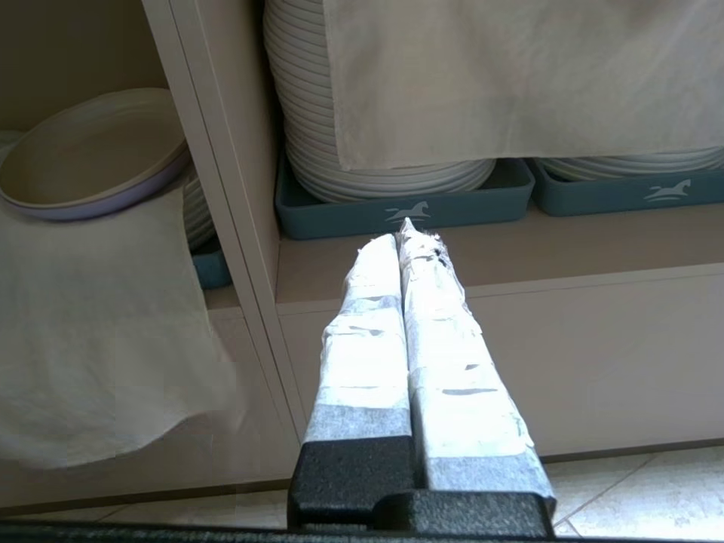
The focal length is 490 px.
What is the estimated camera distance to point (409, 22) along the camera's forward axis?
0.338 meters

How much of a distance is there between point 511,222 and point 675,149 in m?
0.149

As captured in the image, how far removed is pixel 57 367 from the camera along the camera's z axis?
42.0cm

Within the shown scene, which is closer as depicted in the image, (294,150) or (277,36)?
(277,36)

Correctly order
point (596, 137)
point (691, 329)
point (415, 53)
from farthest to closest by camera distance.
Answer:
1. point (691, 329)
2. point (596, 137)
3. point (415, 53)

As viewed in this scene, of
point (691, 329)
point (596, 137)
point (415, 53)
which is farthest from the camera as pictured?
point (691, 329)

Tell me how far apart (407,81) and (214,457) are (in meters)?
0.472

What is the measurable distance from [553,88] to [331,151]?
0.182 meters

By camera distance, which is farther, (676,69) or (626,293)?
(626,293)

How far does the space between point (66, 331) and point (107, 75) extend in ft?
1.144

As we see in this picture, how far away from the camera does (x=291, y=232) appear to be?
452mm

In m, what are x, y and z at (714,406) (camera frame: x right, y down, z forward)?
(0.415, 0.159, 0.557)

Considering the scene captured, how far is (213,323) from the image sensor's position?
41.4cm

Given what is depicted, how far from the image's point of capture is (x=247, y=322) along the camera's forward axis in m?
0.414

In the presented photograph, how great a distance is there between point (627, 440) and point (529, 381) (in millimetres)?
212

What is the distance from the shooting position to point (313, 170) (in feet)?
1.415

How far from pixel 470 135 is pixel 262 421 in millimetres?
360

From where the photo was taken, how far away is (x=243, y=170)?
1.080ft

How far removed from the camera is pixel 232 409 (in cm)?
45.4

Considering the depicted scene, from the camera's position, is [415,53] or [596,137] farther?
[596,137]

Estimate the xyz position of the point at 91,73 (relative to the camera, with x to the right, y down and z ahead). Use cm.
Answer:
(-33.2, -24.3, 58.4)

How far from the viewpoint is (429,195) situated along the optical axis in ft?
1.421

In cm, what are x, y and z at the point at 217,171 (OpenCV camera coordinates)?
(-9.6, -6.6, 31.9)
